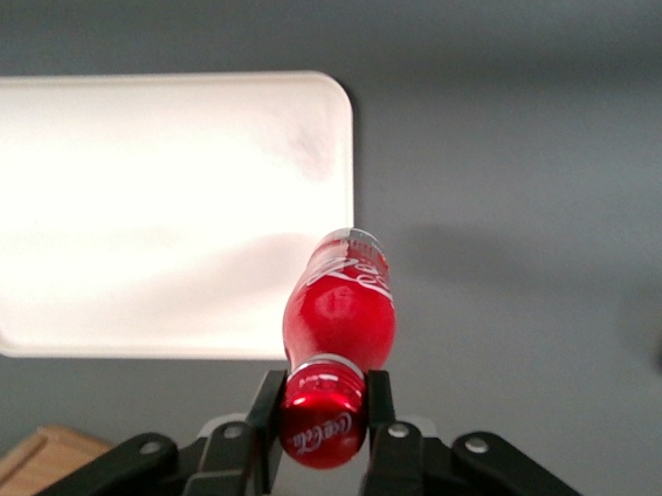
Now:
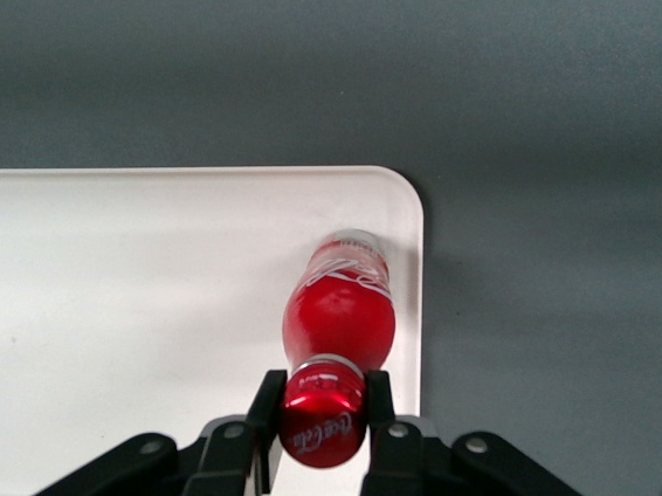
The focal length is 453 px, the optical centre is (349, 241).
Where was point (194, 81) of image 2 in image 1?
[170, 2]
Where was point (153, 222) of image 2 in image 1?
[142, 119]
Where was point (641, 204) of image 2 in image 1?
[513, 99]
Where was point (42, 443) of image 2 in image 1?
[62, 301]
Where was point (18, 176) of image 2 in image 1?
[27, 82]
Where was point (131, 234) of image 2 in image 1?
[125, 129]
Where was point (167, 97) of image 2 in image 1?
[148, 16]
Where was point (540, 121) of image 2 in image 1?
[438, 34]
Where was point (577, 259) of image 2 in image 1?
[467, 142]
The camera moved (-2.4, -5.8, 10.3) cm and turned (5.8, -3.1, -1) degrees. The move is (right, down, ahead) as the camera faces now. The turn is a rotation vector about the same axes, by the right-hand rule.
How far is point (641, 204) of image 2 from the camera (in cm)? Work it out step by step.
In image 1: (513, 99)
Lens distortion: small
Without the rotation = (513, 99) rotated by (-5.8, 3.1, 1) degrees = (539, 149)
Disparity in x = 539 - 641 = -102 px
Pixels from centre = 539 - 349 = 190 px
Depth = (focal length · move right - pixels from centre · move ahead) / disparity = (453 · (-2.4) - 190 · 10.3) / (-102) = (-1087.2 - 1957) / (-102) = -3044.2 / (-102) = 29.8 cm
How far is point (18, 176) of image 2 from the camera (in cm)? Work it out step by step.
In image 1: (27, 82)
Lens distortion: small
Without the rotation = (27, 82) rotated by (-5.8, 3.1, 1) degrees = (73, 131)
Disparity in x = 73 - 18 = 55 px
Pixels from centre = 73 - 349 = -276 px
Depth = (focal length · move right - pixels from centre · move ahead) / disparity = (453 · (-2.4) - (-276) · 10.3) / 55 = (-1087.2 - (-2842.8)) / 55 = 1755.6 / 55 = 31.9 cm
